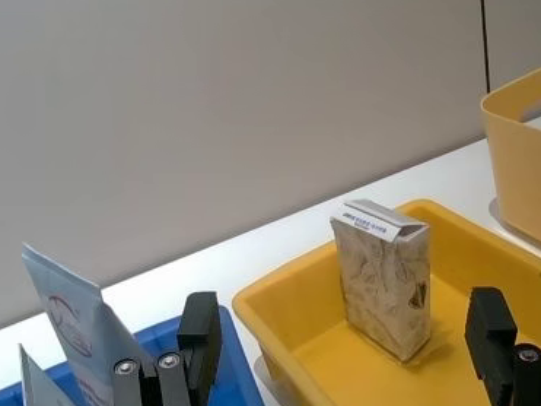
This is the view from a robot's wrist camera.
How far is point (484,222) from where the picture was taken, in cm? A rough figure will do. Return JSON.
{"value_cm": 54}

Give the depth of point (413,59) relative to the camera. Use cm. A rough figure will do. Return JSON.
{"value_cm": 63}

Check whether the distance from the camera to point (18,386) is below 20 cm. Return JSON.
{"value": false}

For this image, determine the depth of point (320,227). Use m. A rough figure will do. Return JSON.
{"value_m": 0.61}

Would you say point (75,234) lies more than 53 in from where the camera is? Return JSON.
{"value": false}

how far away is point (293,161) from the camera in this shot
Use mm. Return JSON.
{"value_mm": 615}

